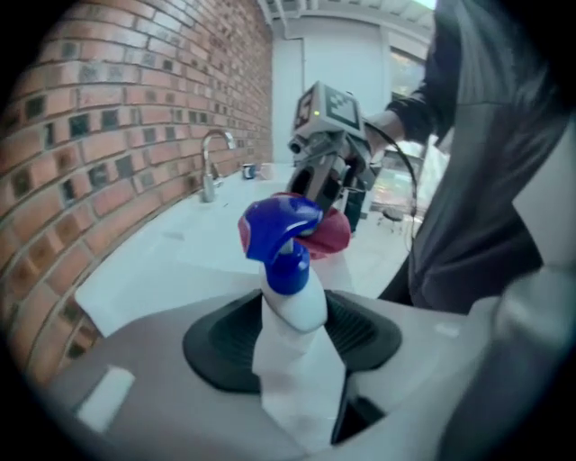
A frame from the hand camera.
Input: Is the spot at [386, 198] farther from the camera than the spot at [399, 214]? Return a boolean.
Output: True
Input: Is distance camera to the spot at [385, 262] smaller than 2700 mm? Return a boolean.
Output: True
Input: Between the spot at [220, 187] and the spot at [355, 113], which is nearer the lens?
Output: The spot at [355, 113].
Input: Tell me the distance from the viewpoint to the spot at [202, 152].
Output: 394 mm.
